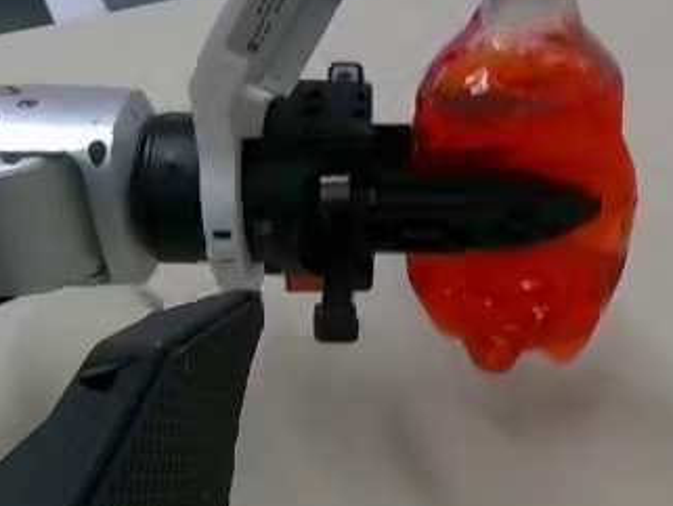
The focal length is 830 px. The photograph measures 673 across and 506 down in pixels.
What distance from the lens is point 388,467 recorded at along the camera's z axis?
12.13 inches

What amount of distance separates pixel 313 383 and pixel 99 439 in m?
0.276

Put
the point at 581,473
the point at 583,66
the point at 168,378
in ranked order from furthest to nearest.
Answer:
the point at 581,473 > the point at 583,66 > the point at 168,378

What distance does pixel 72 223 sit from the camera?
0.832ft

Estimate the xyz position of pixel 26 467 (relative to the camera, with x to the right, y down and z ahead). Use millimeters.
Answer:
(-24, 17, 68)

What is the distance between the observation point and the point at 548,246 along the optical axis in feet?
0.810

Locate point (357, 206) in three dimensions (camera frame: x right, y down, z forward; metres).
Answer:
(0.006, -0.013, 0.238)

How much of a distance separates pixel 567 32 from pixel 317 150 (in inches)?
3.10

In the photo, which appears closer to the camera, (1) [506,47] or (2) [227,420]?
(2) [227,420]

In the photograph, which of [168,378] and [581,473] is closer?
[168,378]

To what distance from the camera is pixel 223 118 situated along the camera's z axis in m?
0.226

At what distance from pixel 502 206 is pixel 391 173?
0.034m

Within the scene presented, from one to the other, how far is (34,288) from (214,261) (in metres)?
0.055

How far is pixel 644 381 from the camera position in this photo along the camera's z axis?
1.057 feet

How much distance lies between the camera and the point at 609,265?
0.841ft

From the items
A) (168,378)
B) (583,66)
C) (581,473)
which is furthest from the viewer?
(581,473)

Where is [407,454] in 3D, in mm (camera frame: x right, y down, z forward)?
(27, 76, 311)

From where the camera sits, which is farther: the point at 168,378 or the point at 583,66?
the point at 583,66

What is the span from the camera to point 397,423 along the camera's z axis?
0.323m

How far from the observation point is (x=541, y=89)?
0.746 ft

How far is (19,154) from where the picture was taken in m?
0.244

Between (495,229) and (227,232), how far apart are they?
0.076 m

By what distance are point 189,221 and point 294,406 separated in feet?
0.362
